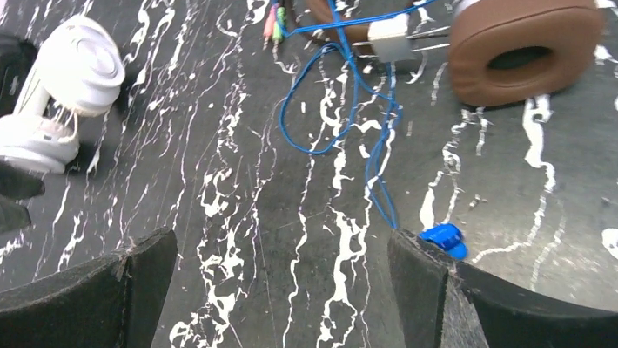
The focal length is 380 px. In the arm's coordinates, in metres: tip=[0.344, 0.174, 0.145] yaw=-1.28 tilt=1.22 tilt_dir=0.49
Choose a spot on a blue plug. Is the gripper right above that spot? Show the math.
Blue plug: at (443, 235)
Spot straight below the gripper: (374, 265)
Offset right in the image ≈ 0.048 m
Offset up in the image ≈ 0.014 m
Image right, in the arm's axes = (cos(yaw), sin(yaw)) = (cos(-1.28), sin(-1.28)) = (0.287, -0.958)
Image up, in the arm's axes = (-sin(yaw), cos(yaw)) = (0.958, 0.287)
Move = offset right × image right + offset up × image up = 0.048 × (0.287, -0.958) + 0.014 × (0.958, 0.287) = (0.027, -0.042) m
Goal = tip + move = (0.344, 0.174) + (0.027, -0.042) = (0.371, 0.132) m
Distance to move = √(0.027² + (-0.042)²) = 0.050 m
Lined up (within 0.02 m)? 0.050 ≥ 0.02, so no
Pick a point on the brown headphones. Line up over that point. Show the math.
Brown headphones: at (540, 17)
Spot straight below the gripper: (374, 265)
Offset right in the image ≈ 0.111 m
Offset up in the image ≈ 0.105 m
Image right, in the arm's axes = (cos(yaw), sin(yaw)) = (cos(-1.28), sin(-1.28)) = (0.287, -0.958)
Image up, in the arm's axes = (-sin(yaw), cos(yaw)) = (0.958, 0.287)
Move = offset right × image right + offset up × image up = 0.111 × (0.287, -0.958) + 0.105 × (0.958, 0.287) = (0.132, -0.076) m
Goal = tip + move = (0.344, 0.174) + (0.132, -0.076) = (0.476, 0.098) m
Distance to move = √(0.132² + (-0.076)²) = 0.152 m
Lined up already (within 0.02 m)? 0.152 ≥ 0.02, so no
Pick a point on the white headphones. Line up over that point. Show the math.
White headphones: at (77, 74)
Spot straight below the gripper: (374, 265)
Offset right in the image ≈ -0.270 m
Offset up in the image ≈ 0.196 m
Image right, in the arm's axes = (cos(yaw), sin(yaw)) = (cos(-1.28), sin(-1.28)) = (0.287, -0.958)
Image up, in the arm's axes = (-sin(yaw), cos(yaw)) = (0.958, 0.287)
Move = offset right × image right + offset up × image up = -0.270 × (0.287, -0.958) + 0.196 × (0.958, 0.287) = (0.110, 0.315) m
Goal = tip + move = (0.344, 0.174) + (0.110, 0.315) = (0.454, 0.489) m
Distance to move = √(0.110² + 0.315²) = 0.334 m
Lined up already (within 0.02 m)? 0.334 ≥ 0.02, so no
